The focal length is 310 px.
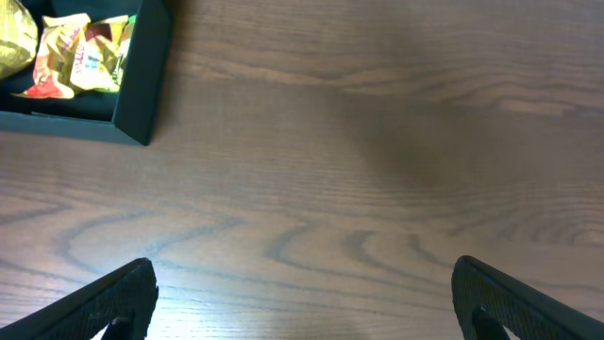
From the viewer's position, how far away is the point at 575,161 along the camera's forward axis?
0.42m

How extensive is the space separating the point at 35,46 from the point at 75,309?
1.410 ft

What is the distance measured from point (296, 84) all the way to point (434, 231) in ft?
0.84

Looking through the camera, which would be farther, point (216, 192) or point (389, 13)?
point (389, 13)

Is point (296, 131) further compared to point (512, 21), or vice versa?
point (512, 21)

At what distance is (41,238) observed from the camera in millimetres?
337

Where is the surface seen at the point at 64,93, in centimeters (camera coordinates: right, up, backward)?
(-25.7, 8.2, -33.3)

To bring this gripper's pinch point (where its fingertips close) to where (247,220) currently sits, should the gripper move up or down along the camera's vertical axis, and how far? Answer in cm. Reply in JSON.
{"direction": "down", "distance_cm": 2.6}

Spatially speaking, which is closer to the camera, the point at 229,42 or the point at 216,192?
the point at 216,192

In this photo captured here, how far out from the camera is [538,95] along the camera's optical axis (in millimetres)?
437

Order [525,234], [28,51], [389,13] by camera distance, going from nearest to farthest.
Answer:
[28,51]
[525,234]
[389,13]

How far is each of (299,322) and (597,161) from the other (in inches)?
18.21

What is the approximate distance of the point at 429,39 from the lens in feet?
1.44

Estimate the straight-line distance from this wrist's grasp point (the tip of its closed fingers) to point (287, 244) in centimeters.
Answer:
27.2

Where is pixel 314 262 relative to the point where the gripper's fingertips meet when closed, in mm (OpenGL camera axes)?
(18, -75, -265)

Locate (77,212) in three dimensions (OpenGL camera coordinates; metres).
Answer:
(-0.252, -0.049, -0.346)

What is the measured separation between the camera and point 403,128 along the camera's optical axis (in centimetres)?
40.5

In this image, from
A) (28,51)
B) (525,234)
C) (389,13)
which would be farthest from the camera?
(389,13)

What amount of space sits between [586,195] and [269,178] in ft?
1.40

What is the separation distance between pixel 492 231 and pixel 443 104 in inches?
7.03

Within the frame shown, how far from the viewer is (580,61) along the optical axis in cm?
45.7

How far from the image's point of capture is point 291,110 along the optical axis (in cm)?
39.5

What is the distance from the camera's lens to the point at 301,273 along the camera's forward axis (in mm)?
356

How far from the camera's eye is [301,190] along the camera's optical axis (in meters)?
0.38

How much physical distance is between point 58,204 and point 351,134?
1.169ft

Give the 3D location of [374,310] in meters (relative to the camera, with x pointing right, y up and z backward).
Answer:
(0.087, -0.165, -0.355)

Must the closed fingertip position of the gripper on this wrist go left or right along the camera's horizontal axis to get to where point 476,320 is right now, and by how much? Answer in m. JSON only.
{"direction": "right", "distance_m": 0.047}
